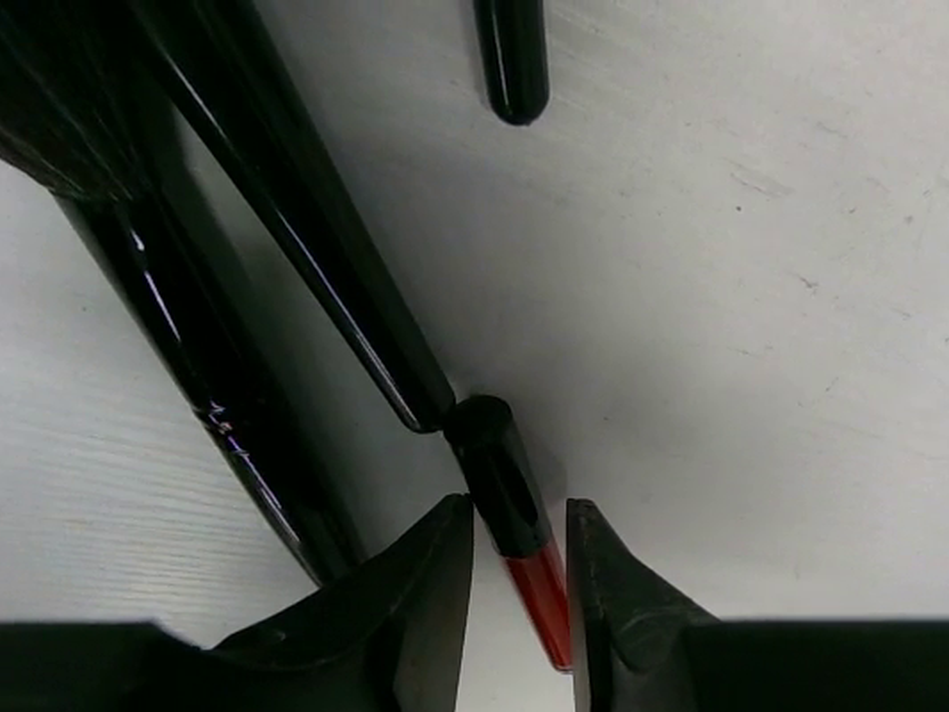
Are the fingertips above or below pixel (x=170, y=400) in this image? below
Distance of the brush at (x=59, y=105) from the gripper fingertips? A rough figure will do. 10 centimetres
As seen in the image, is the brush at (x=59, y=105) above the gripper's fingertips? yes
